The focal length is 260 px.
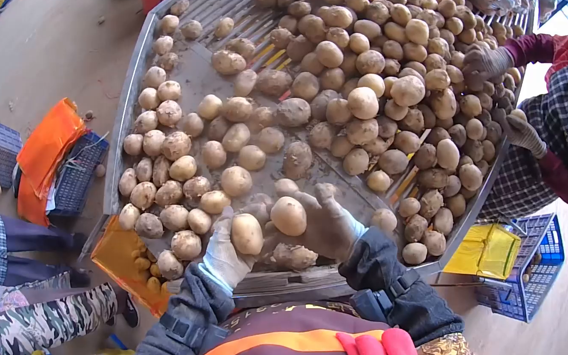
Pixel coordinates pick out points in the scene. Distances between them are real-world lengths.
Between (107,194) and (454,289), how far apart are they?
1748 mm

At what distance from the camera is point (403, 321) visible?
301 mm

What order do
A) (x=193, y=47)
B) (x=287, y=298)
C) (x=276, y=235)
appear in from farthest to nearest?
(x=193, y=47)
(x=287, y=298)
(x=276, y=235)

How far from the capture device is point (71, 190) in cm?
109.4

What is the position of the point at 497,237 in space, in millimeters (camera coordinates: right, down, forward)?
(1159, 309, 1027)

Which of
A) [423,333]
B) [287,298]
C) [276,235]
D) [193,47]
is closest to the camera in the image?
[423,333]

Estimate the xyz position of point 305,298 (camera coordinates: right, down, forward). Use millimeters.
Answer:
(43, 228, 456)

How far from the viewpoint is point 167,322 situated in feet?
0.993

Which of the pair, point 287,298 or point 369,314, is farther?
point 287,298

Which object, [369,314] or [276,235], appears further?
[276,235]

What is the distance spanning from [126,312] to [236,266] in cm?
121.6

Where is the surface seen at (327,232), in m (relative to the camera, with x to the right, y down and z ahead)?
(0.067, 0.084, 0.388)

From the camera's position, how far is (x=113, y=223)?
568 mm

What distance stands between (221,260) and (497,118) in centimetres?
83.3

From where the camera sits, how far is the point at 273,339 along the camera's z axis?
229 mm

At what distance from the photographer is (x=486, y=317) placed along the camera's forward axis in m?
1.191

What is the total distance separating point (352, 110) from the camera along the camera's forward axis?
480mm

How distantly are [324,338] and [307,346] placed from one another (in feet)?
0.074

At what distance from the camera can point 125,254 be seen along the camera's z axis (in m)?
0.758

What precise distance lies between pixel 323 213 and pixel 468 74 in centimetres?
56.7

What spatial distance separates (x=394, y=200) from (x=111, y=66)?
5.836 ft

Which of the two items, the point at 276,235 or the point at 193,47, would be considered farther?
the point at 193,47

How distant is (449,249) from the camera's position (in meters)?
0.486
